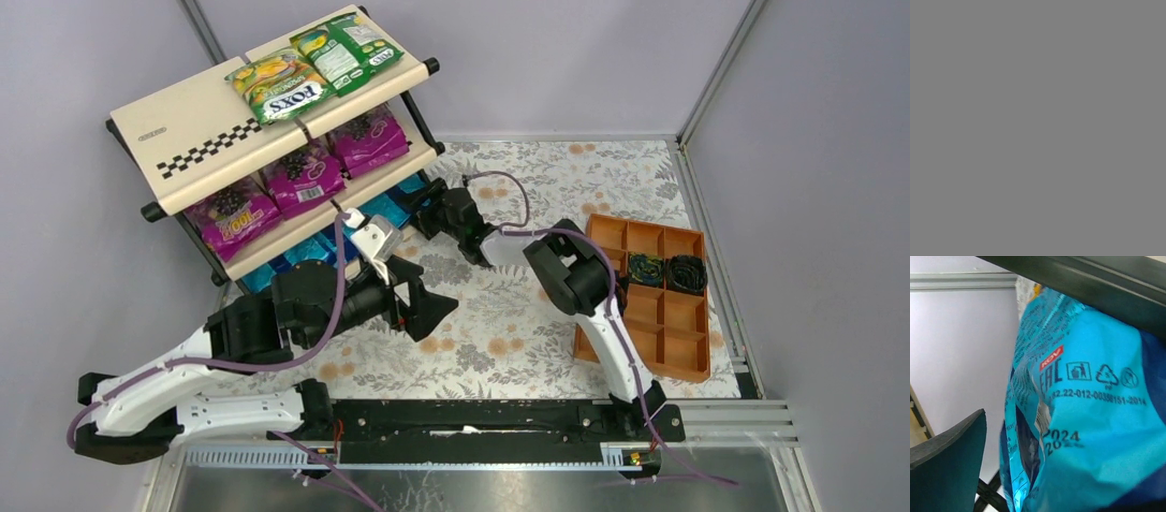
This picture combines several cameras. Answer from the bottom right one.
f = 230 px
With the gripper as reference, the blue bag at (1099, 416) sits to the right.
